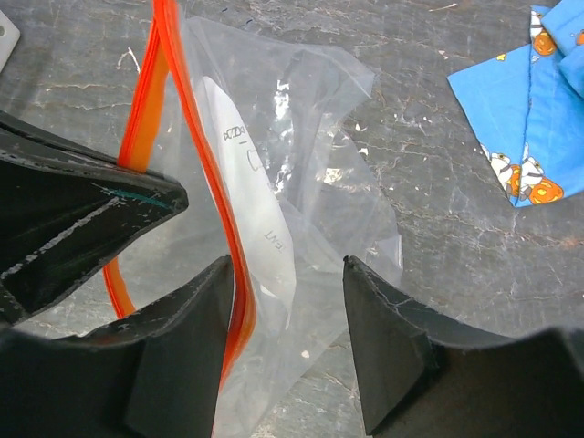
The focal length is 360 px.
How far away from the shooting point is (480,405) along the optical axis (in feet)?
0.156

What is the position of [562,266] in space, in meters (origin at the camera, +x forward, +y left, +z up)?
(0.356, -0.274, -0.047)

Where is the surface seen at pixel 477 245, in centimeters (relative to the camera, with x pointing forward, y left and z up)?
(35.2, -18.5, -2.6)

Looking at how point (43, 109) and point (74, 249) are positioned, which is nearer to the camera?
point (74, 249)

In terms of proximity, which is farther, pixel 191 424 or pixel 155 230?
pixel 155 230

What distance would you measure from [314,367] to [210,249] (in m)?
0.144

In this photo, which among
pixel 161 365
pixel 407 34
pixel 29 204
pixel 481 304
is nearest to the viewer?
pixel 161 365

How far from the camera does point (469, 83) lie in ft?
1.222

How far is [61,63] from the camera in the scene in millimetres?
342

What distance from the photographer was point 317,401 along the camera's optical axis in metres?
0.320

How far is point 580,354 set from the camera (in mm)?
33

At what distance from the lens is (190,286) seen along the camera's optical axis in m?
0.108

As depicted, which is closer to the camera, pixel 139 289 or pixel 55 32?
pixel 139 289

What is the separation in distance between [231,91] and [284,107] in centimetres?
5.4

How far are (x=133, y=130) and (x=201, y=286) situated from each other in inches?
2.87

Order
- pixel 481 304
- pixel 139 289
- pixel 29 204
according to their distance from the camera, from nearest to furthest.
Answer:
pixel 29 204
pixel 139 289
pixel 481 304

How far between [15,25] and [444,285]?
0.487 metres

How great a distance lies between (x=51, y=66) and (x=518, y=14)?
0.493m

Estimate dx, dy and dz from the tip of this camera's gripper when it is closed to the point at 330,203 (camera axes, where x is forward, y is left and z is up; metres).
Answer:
(0.196, -0.039, 0.033)

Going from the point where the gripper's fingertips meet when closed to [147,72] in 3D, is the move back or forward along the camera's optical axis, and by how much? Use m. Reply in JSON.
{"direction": "back", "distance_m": 0.018}

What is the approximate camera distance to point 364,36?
372mm

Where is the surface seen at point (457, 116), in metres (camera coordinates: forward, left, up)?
(0.368, -0.173, 0.108)

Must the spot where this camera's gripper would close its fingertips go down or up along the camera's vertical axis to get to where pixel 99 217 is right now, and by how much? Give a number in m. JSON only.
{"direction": "up", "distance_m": 0.018}

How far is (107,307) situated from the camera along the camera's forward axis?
31.6cm

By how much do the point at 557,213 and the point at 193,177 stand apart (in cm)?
36.8

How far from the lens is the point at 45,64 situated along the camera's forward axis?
34.1cm

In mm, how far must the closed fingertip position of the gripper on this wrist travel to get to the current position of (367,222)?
211
